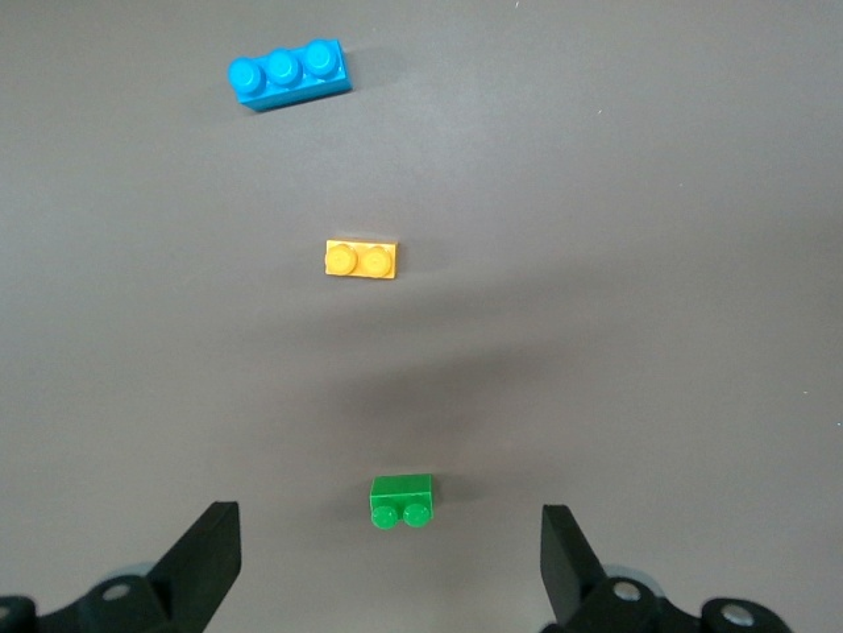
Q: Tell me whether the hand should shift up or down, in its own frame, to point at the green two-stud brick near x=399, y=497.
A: To aim directly at the green two-stud brick near x=399, y=497, the end effector must shift, in its own frame, down.
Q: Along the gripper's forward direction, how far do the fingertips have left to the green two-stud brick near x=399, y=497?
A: Approx. 34.0 cm.
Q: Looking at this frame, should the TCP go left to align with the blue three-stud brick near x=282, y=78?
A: Yes.
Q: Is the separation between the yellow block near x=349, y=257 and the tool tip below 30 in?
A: Yes.
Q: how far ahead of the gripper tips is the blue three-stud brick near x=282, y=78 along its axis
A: Still 26.9 cm.
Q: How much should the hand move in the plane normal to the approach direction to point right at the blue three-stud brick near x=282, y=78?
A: It's 10.6 cm to the left and 23.7 cm up in the gripper's frame.
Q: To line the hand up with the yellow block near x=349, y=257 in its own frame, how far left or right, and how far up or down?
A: Aligning the claw with the yellow block near x=349, y=257 in the tool frame takes 5.8 cm to the left and 9.4 cm up.
